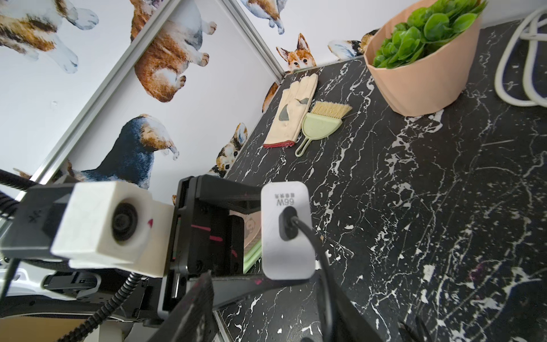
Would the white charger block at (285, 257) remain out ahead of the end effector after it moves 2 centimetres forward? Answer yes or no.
no
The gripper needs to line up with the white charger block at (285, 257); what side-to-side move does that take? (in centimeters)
right 0.9
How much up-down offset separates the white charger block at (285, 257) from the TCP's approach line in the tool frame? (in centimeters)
up 0.8
